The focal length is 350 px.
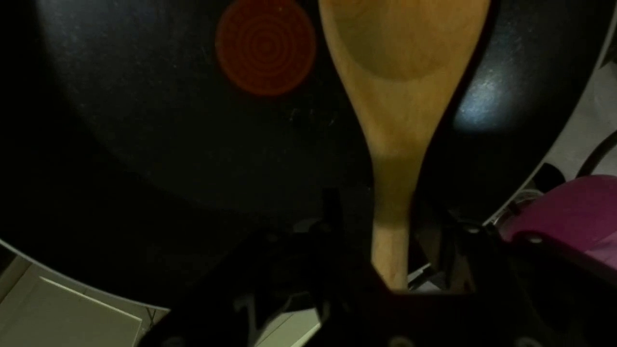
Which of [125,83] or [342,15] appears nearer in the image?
[342,15]

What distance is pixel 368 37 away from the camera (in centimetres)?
14.3

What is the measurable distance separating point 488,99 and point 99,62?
0.183 m

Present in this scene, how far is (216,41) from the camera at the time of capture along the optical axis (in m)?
0.157

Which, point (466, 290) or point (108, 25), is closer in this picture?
point (466, 290)

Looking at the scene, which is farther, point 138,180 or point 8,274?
point 8,274

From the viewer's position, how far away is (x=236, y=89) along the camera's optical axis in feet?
0.556

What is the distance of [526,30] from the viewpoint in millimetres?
157

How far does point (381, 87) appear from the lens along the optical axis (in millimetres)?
149

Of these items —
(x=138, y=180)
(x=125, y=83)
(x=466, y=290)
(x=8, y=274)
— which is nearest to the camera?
(x=466, y=290)

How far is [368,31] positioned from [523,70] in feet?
0.256

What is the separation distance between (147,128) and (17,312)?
146.6cm

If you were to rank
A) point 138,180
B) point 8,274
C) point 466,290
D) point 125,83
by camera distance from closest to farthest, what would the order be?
point 466,290, point 125,83, point 138,180, point 8,274

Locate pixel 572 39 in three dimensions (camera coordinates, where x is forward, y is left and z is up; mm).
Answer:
(146, -108, 56)

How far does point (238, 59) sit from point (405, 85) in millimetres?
75

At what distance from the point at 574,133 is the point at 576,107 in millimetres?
133

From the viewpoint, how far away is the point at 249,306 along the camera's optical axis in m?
0.098

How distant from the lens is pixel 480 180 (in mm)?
182

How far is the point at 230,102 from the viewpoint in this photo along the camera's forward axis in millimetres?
172

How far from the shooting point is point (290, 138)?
18.6 cm

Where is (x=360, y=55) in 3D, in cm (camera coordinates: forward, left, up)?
(14.5, -2.1, 4.9)

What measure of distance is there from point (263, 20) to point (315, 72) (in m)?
0.033

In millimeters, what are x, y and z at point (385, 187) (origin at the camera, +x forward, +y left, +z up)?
(165, -35, -6)
